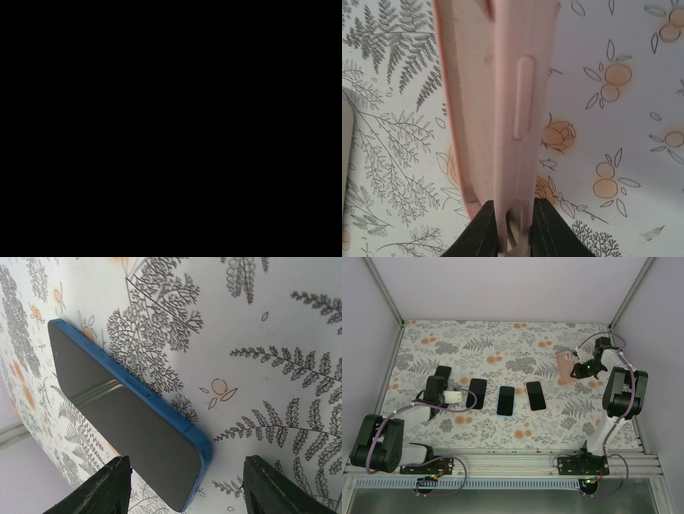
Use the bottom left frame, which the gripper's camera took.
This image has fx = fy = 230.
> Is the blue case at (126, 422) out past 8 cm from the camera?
Yep.
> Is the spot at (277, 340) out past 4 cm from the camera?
Yep.
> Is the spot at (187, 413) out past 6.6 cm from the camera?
Yep.
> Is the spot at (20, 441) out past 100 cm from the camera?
Nope.
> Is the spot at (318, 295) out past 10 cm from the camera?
Nope.
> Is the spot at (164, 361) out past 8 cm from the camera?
Yep.
